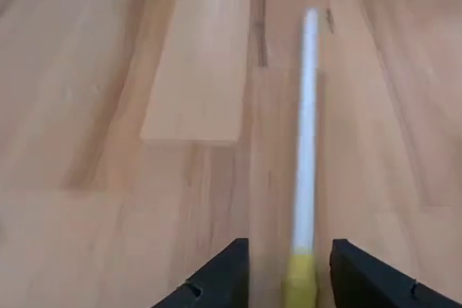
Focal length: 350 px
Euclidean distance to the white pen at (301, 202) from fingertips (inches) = 0.9
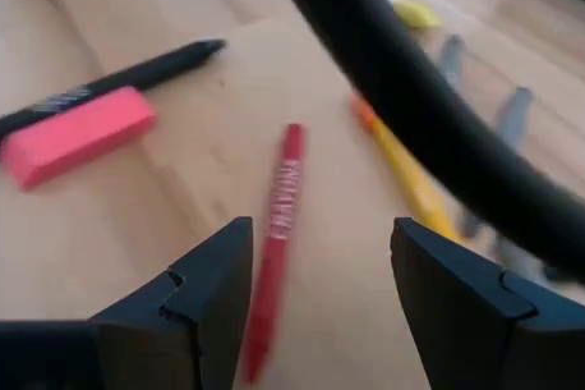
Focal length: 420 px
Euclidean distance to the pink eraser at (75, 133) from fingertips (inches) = 3.7
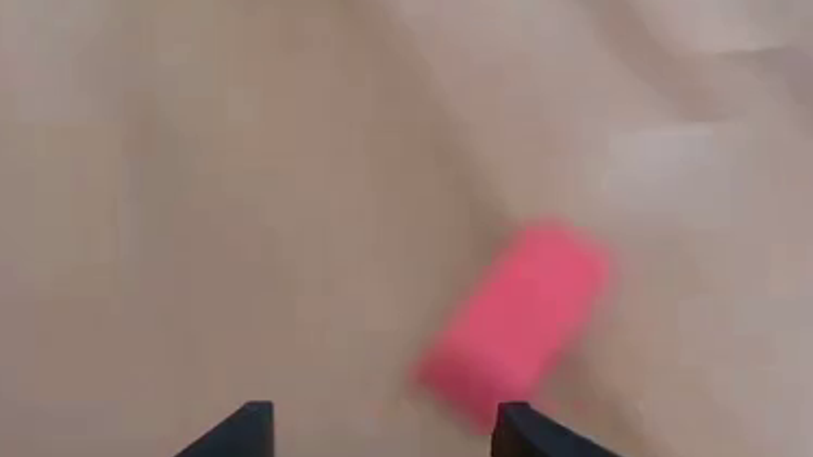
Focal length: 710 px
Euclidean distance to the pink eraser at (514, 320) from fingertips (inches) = 1.7
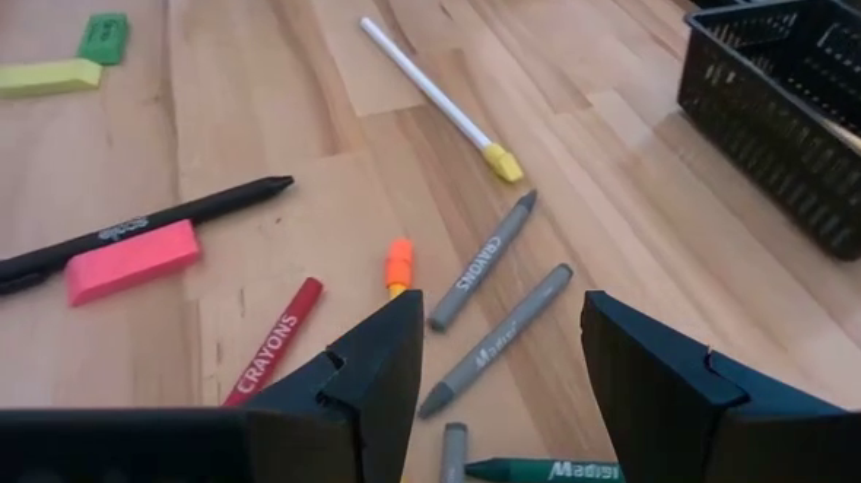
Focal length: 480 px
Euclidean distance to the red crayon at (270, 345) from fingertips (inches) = 4.4
